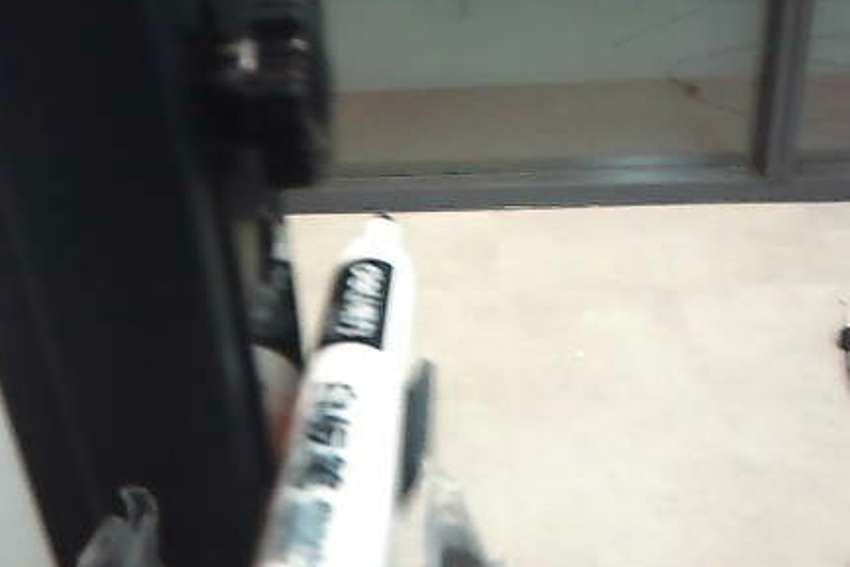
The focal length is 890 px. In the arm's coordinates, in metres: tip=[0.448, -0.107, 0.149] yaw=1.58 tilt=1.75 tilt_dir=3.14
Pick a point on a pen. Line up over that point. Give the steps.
Pen: pixel (334, 456)
Spot straight below the gripper: (291, 526)
Gap right in the image: about 0.004 m
Gap up in the image: about 0.011 m
Image right, in the arm's axes = (cos(yaw), sin(yaw)) = (cos(1.58), sin(1.58)) = (-0.009, 1.000)
Image up, in the arm's axes = (-sin(yaw), cos(yaw)) = (-1.000, -0.009)
Move = gap right * image right + gap up * image up = 0.004 * (-0.009, 1.000) + 0.011 * (-1.000, -0.009) = (-0.011, 0.004) m
Goal = tip + move = (0.448, -0.107) + (-0.011, 0.004) = (0.437, -0.103) m
Distance to move = sqrt((-0.011)^2 + 0.004^2) = 0.012 m
Lined up already (within 0.02 m)? 0.012 < 0.02, so yes
